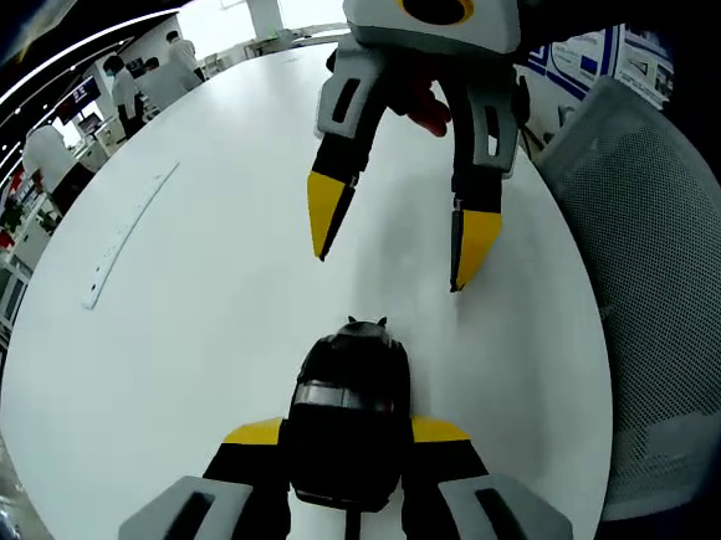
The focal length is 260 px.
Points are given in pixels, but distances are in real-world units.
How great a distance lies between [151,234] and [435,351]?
0.37 m

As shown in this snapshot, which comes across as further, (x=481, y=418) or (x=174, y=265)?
(x=174, y=265)

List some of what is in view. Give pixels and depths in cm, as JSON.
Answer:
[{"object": "tape measure", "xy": [348, 392], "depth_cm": 7.9}]

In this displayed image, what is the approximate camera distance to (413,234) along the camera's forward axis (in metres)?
0.23

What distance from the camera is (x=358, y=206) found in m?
0.25

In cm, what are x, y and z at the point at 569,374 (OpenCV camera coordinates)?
(16.2, 7.6, 14.3)

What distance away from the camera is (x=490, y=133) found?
11.2 centimetres

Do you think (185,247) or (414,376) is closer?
(414,376)

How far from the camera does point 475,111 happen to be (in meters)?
0.10

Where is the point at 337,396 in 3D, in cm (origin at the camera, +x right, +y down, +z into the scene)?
(-0.8, 4.1, 7.8)

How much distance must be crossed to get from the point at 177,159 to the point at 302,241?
40.9 centimetres

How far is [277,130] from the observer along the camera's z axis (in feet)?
1.24

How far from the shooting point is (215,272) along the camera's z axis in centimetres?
22.2

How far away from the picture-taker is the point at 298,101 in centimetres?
45.9

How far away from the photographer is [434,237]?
0.726 feet

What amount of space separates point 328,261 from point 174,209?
0.26 metres

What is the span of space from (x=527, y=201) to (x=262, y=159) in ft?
1.11
